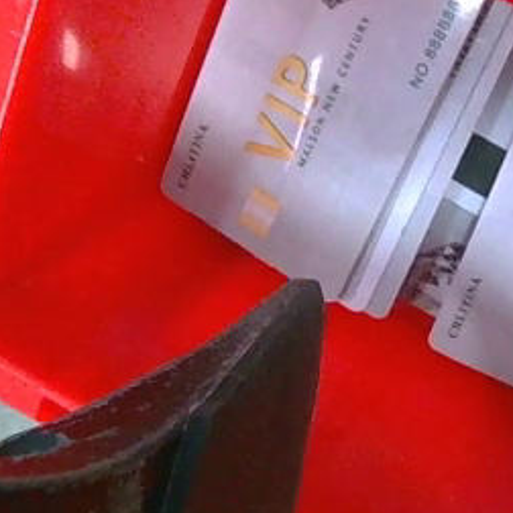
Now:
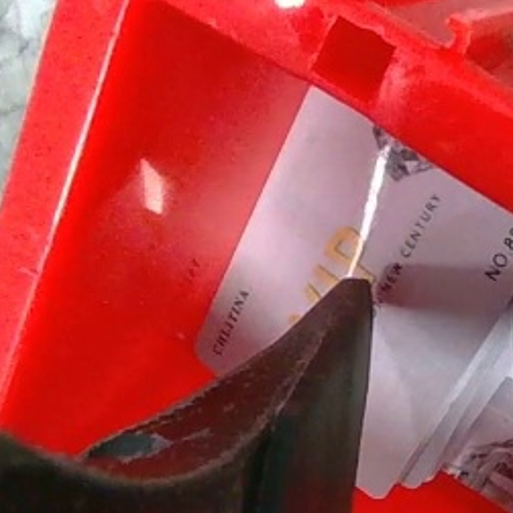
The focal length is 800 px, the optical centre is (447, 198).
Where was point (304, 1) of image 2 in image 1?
moved
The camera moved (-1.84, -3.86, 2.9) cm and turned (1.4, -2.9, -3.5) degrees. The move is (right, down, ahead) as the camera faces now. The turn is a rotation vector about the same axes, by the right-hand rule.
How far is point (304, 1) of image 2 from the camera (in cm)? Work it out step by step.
In image 1: it moved, so can't triangulate
Estimated depth ≈ 8.1 cm
